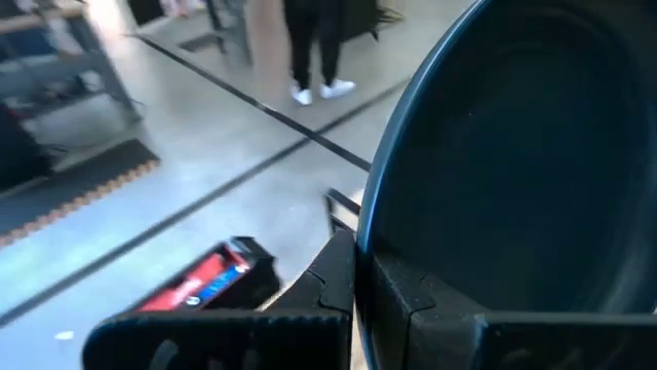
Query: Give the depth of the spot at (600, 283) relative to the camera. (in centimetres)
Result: 16.3 centimetres or so.
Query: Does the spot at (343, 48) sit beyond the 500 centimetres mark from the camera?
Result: no
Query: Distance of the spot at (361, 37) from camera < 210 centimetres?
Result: no
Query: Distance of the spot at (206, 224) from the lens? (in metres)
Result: Its depth is about 1.767 metres.
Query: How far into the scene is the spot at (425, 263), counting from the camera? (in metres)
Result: Looks like 0.132 metres.
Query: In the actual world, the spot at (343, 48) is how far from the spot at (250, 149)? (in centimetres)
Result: Estimated: 181.1 centimetres.
